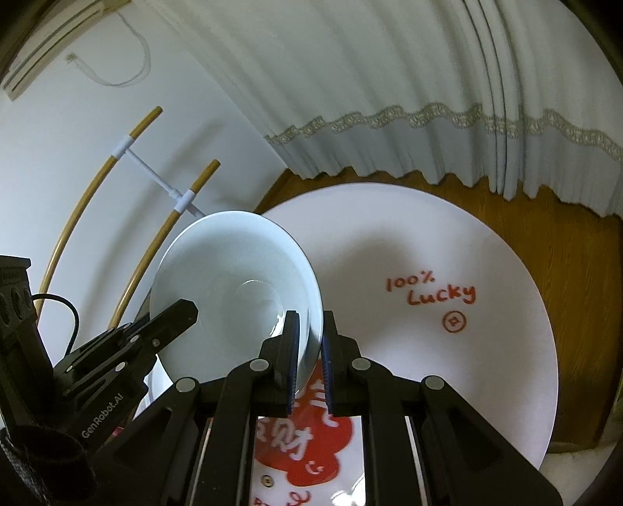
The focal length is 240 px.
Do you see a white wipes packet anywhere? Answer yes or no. No
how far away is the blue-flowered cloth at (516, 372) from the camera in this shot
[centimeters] No blue-flowered cloth in view, so I can't say.
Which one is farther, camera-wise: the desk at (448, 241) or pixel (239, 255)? The desk at (448, 241)
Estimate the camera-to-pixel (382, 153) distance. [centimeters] 113.5 cm
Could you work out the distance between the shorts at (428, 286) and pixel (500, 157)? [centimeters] I can't tell, because I don't see any shorts.
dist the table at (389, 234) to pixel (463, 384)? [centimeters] 18.3 cm
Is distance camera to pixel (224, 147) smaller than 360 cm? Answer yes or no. Yes
